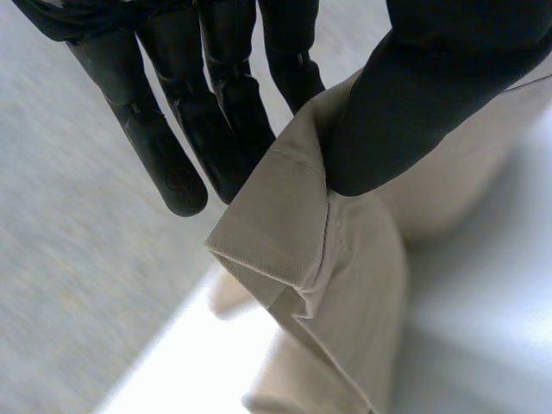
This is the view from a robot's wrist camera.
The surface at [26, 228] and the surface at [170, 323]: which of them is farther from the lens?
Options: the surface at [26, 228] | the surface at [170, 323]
the surface at [170, 323]
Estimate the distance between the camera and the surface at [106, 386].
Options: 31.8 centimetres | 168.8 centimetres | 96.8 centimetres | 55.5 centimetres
55.5 centimetres
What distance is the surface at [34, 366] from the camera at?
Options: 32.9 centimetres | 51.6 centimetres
51.6 centimetres
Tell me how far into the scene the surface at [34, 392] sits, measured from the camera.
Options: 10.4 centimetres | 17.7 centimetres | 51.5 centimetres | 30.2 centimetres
51.5 centimetres
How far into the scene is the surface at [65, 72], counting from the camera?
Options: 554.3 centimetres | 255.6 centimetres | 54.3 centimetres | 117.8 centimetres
54.3 centimetres
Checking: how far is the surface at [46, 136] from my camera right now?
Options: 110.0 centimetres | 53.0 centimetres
53.0 centimetres
